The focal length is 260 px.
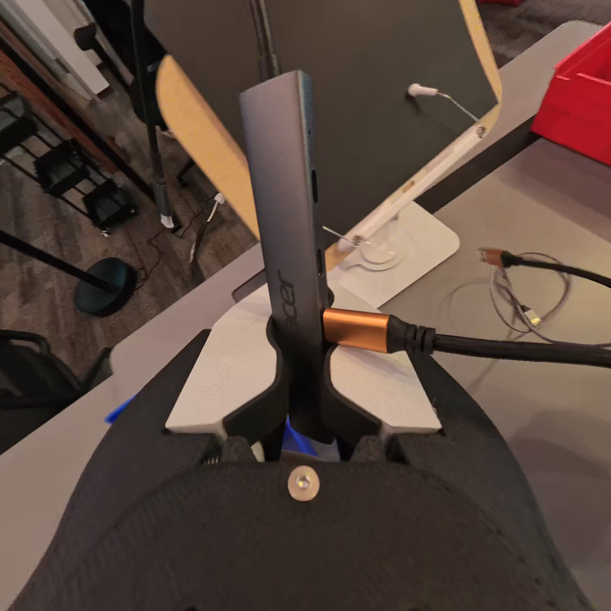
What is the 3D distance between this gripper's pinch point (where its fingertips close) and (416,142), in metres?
0.251

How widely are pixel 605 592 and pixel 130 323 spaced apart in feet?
5.866

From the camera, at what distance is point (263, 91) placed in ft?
0.209

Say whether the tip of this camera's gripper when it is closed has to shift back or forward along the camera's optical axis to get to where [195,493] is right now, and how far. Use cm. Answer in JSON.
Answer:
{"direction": "back", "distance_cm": 9.5}

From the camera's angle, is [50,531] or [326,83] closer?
[326,83]

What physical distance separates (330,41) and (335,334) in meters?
0.309

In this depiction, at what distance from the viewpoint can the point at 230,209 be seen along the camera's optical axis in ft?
5.361

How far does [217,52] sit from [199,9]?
0.036 meters

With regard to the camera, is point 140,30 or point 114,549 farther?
point 140,30

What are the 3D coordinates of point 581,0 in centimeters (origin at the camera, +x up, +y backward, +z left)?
(192.9, -162.3, -174.5)

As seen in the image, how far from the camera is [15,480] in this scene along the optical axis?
51.4 centimetres

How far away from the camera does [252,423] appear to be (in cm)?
6.7

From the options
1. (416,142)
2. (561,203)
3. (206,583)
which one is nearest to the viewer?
(206,583)

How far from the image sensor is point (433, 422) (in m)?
0.063

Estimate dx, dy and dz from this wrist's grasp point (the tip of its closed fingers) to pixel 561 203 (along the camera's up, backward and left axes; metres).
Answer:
(0.155, -0.273, -0.415)

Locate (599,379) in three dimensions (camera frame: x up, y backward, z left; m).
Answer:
(-0.093, -0.321, -0.368)

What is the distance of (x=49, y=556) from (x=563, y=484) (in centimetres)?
45.1

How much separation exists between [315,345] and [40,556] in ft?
2.382

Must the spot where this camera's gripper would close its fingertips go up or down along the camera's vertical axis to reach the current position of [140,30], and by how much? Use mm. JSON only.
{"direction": "up", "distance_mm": 174}

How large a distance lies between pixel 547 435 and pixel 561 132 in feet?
1.619

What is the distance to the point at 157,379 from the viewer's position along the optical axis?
74mm

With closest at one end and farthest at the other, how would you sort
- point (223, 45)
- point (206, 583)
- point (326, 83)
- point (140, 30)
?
point (206, 583) → point (140, 30) → point (223, 45) → point (326, 83)

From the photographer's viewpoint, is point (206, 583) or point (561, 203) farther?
point (561, 203)

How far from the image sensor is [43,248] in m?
1.937

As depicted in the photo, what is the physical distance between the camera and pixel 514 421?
0.325m

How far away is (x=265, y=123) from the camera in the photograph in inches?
2.62

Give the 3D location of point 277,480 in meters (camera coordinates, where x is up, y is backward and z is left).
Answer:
(-0.034, -0.049, 0.005)
